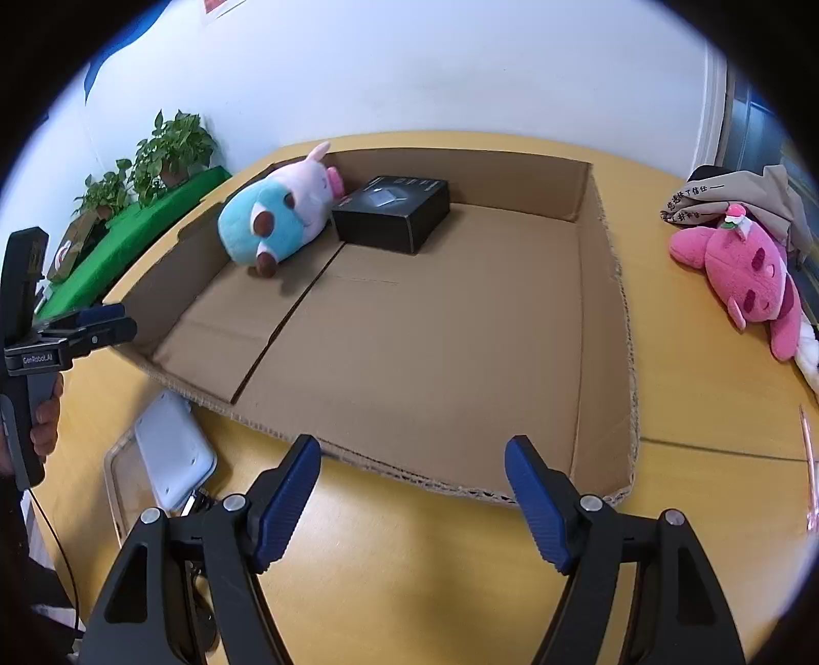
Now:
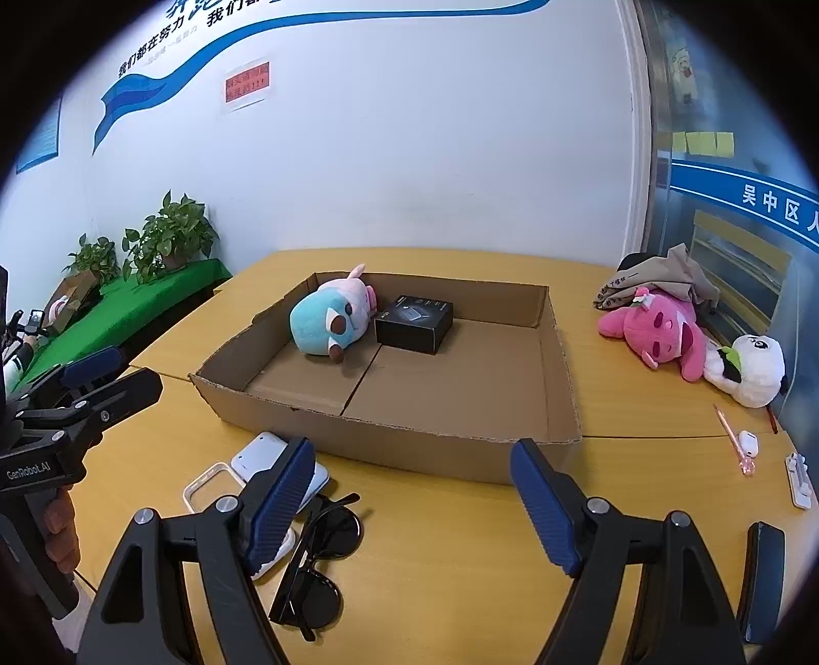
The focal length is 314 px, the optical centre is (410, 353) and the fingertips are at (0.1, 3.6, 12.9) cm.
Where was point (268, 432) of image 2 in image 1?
[170, 390]
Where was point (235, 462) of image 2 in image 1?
[137, 427]
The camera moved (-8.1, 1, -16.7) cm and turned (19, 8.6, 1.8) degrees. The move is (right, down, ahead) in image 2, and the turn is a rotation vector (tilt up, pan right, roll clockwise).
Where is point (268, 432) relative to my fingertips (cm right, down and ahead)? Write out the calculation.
In image 1: (170, 390)
Lens distortion: too large to triangulate
Estimated depth ≈ 33.2 cm
Right of the camera ≈ -16.6 cm
Down from the camera ≈ 9.2 cm
From the fingertips = (right, down, depth) − fingertips = (-16.6, 9.2, 33.2) − (0.1, 3.6, 12.9) = (-16.7, 5.6, 20.3) cm
Between the fingers? no
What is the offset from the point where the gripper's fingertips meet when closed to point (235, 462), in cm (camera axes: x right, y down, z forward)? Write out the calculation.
In image 1: (137, 427)
Lens distortion: too large to triangulate
Estimated depth ≈ 28.9 cm
Right of the camera ≈ -19.1 cm
Down from the camera ≈ 11.8 cm
From the fingertips = (right, down, depth) − fingertips = (-19.1, 11.8, 28.9) − (0.1, 3.6, 12.9) = (-19.2, 8.2, 16.0) cm
Between the fingers? no
